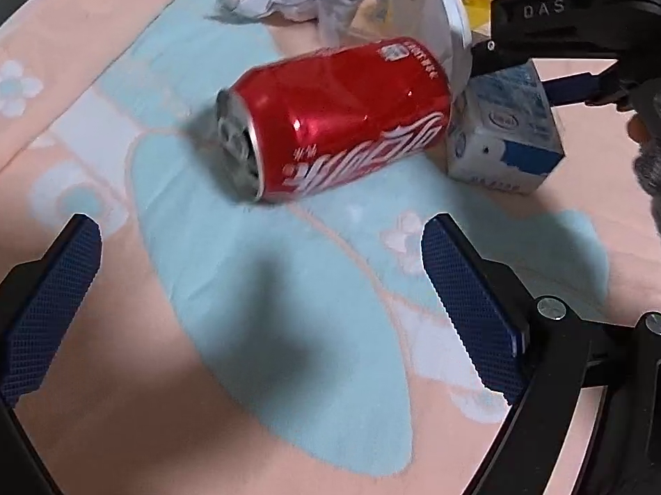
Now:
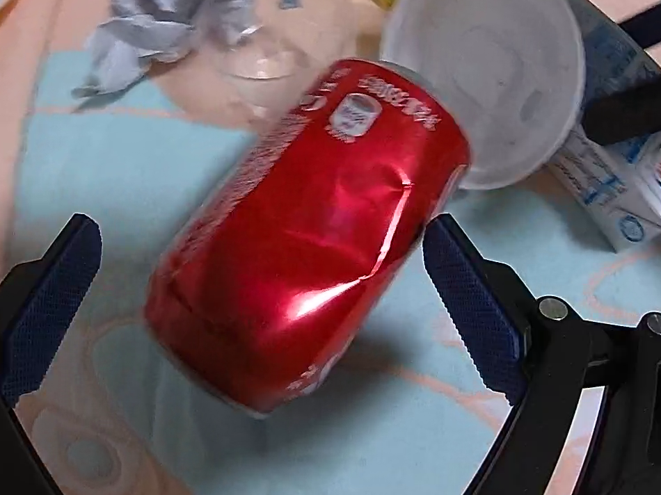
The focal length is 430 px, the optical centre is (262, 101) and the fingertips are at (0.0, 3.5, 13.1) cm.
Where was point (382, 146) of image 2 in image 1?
[401, 71]
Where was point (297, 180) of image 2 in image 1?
[345, 63]
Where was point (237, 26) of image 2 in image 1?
[340, 17]
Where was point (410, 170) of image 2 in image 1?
[412, 88]
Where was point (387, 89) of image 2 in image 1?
[417, 50]
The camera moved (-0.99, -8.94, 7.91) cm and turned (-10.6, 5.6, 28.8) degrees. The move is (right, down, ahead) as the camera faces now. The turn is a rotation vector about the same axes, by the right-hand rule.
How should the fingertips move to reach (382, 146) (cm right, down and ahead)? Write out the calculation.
Match in image 1: (401, 71)
Lens distortion: small
With the camera's turn undone = (401, 71) rotated by (10.6, -5.6, -28.8) degrees = (311, -61)
Parallax in y = -61 - 146 = -207 px
Pixels from centre = -61 - 101 = -162 px
Depth = (focal length × move down - pixels from centre × move ahead) / parallax = (430 × (-8.94) - (-162) × 7.91) / (-207) = (-3844.2 - (-1281.42)) / (-207) = -2562.78 / (-207) = 12.4 cm
Right of the camera = (x - centre x) × depth / focal length = (382 - 262) × 12.4 / 430 = 3.5 cm
Down from the camera = (y - centre y) × depth / focal length = (146 - 101) × 12.4 / 430 = 1.3 cm
Offset = (right, down, depth) - fingertips = (3.5, 1.3, 12.4) - (0.0, 3.5, 13.1) = (3.5, -2.2, -0.7) cm
Would closing now pinch that exact spot? no
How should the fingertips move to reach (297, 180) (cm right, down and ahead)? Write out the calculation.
Match in image 1: (345, 63)
Lens distortion: small
With the camera's turn undone = (345, 63) rotated by (10.6, -5.6, -28.8) degrees = (257, -42)
Parallax in y = -42 - 180 = -222 px
Pixels from centre = -42 - 101 = -143 px
Depth = (focal length × move down - pixels from centre × move ahead) / parallax = (430 × (-8.94) - (-143) × 7.91) / (-222) = (-3844.2 - (-1131.13)) / (-222) = -2713.07 / (-222) = 12.2 cm
Right of the camera = (x - centre x) × depth / focal length = (297 - 262) × 12.2 / 430 = 1.0 cm
Down from the camera = (y - centre y) × depth / focal length = (180 - 101) × 12.2 / 430 = 2.2 cm
Offset = (right, down, depth) - fingertips = (1.0, 2.2, 12.2) - (0.0, 3.5, 13.1) = (1.0, -1.3, -0.9) cm
Would closing now pinch that exact spot? maybe
